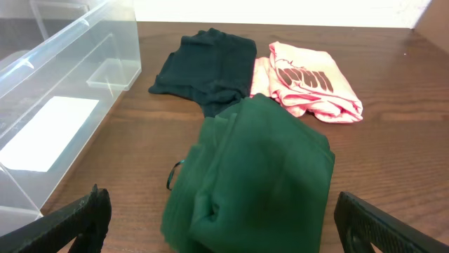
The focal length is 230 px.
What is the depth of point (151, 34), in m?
0.503
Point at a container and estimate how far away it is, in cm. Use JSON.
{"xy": [71, 53], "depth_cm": 21.3}
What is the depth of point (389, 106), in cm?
35.8
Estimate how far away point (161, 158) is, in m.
0.273
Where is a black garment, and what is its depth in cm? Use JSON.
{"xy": [205, 76], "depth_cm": 36.3}
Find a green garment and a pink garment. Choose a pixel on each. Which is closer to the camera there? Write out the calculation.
Green garment: pixel (245, 206), depth ≈ 17.0 cm
Pink garment: pixel (298, 77), depth ≈ 32.3 cm
Depths: 17.0 < 32.3
Closer to the camera: green garment
